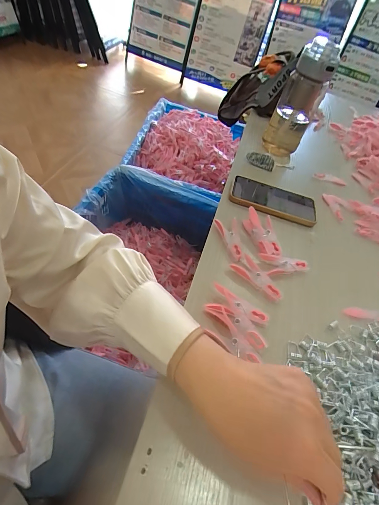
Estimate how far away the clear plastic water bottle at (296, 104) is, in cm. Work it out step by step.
Edges: (329, 39), (273, 155)
Real size ≈ 27.0 cm
Size in the image = √((329 - 273)² + (155 - 39)²) = 129 px
Focal length ≈ 290 px
Distance from the camera = focal length · real size / size in the image = 290 · 27.0 / 129 = 60.7 cm
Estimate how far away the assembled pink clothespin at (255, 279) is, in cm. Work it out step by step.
Edges: (240, 262), (277, 300)
Real size ≈ 7.3 cm
Size in the image = √((277 - 240)² + (300 - 262)²) = 53 px
Distance from the camera = focal length · real size / size in the image = 290 · 7.3 / 53 = 39.9 cm
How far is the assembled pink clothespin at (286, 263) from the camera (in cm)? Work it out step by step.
Edges: (260, 260), (308, 266)
Real size ≈ 7.1 cm
Size in the image = √((308 - 260)² + (266 - 260)²) = 48 px
Distance from the camera = focal length · real size / size in the image = 290 · 7.1 / 48 = 42.9 cm
